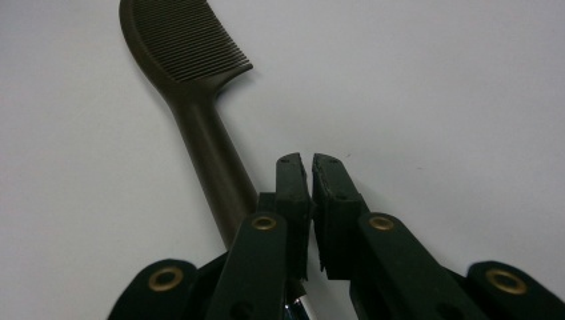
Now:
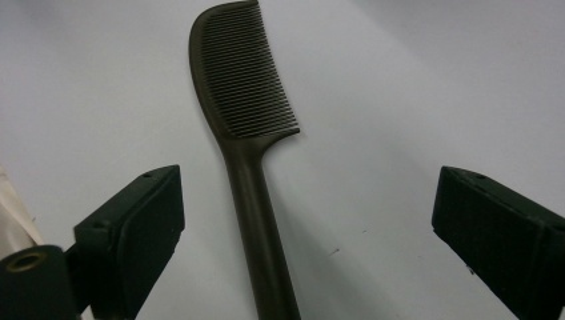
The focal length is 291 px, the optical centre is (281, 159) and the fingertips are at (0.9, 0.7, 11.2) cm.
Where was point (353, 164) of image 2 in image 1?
[319, 90]
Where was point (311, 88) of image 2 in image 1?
[257, 28]
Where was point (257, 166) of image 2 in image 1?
[208, 104]
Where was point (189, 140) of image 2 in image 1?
[130, 104]
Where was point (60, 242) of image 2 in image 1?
out of view
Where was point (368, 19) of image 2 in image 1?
out of view
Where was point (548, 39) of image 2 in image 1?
out of view
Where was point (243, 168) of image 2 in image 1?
[190, 106]
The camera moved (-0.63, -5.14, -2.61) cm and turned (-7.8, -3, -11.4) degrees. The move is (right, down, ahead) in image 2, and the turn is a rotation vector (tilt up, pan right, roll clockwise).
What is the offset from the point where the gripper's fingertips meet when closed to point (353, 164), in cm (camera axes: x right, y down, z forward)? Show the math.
Same point in image 1: (319, 90)
Lens distortion: small
Without the rotation = (319, 90) rotated by (7.8, 3, 11.4) degrees = (354, 57)
Shift in y = 57 − 164 = -107 px
Pixels from centre = 57 − 159 = -102 px
Depth = (focal length × move down − pixels from centre × move ahead) ÷ shift = (291 × (-5.14) − (-102) × (-2.61)) ÷ (-107) = (-1495.74 − 266.22) ÷ (-107) = -1761.96 ÷ (-107) = 16.5 cm
Right of the camera = (x − centre x) × depth ÷ focal length = (353 − 281) × 16.5 ÷ 291 = 4.1 cm
Down from the camera = (y − centre y) × depth ÷ focal length = (164 − 159) × 16.5 ÷ 291 = 0.3 cm
Offset = (right, down, depth) − fingertips = (4.1, 0.3, 16.5) − (0.9, 0.7, 11.2) = (3.2, -0.4, 5.3) cm
Between the fingers? no
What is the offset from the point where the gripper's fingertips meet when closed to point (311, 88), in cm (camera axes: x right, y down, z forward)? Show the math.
Same point in image 1: (257, 28)
Lens distortion: small
Without the rotation = (257, 28) rotated by (7.8, 3, 11.4) degrees = (303, -24)
Shift in y = -24 − 88 = -112 px
Pixels from centre = -24 − 159 = -183 px
Depth = (focal length × move down − pixels from centre × move ahead) ÷ shift = (291 × (-5.14) − (-183) × (-2.61)) ÷ (-112) = (-1495.74 − 477.63) ÷ (-112) = -1973.37 ÷ (-112) = 17.6 cm
Right of the camera = (x − centre x) × depth ÷ focal length = (311 − 281) × 17.6 ÷ 291 = 1.8 cm
Down from the camera = (y − centre y) × depth ÷ focal length = (88 − 159) × 17.6 ÷ 291 = -4.3 cm
Offset = (right, down, depth) − fingertips = (1.8, -4.3, 17.6) − (0.9, 0.7, 11.2) = (0.9, -5.0, 6.4) cm
Between the fingers? no
